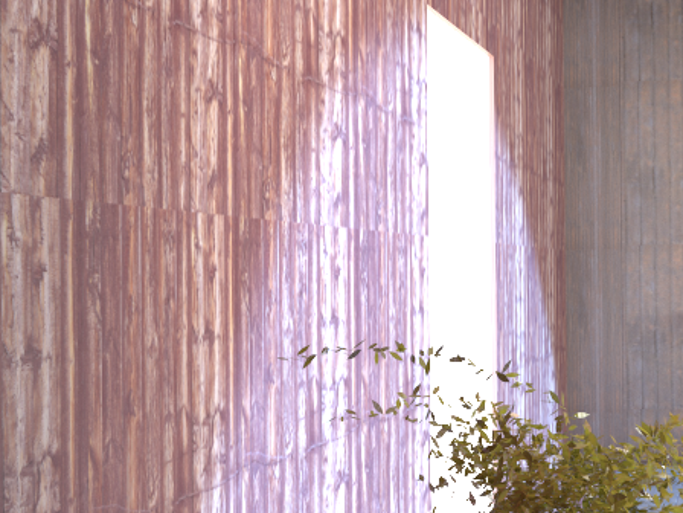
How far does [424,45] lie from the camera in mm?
4923

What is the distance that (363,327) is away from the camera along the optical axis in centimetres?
415

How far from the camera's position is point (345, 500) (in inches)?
156

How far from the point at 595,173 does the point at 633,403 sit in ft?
4.69

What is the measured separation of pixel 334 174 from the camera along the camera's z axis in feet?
12.8

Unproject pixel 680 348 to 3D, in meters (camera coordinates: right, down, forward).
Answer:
(2.05, 0.56, 8.05)

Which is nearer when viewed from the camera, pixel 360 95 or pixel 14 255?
pixel 14 255

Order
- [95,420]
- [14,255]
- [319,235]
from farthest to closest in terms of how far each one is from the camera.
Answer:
[319,235], [95,420], [14,255]

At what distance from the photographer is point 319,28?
12.4ft

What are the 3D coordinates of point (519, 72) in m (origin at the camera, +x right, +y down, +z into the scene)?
(0.90, -0.93, 6.78)

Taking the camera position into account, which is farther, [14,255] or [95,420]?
[95,420]

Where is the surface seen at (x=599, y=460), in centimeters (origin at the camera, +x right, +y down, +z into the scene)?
(34, 27, 175)

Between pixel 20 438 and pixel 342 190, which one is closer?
pixel 20 438

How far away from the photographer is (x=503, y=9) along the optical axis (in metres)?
6.41

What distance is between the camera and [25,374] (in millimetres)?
2290

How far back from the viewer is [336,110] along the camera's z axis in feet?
12.9

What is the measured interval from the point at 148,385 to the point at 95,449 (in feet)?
0.80

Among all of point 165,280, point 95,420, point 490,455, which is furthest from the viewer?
point 165,280

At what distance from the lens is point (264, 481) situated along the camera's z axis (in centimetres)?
334

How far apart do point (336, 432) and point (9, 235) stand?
5.89 feet

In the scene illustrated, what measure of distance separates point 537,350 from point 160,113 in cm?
470

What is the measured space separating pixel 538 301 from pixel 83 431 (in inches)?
198

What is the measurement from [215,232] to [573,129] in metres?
5.52
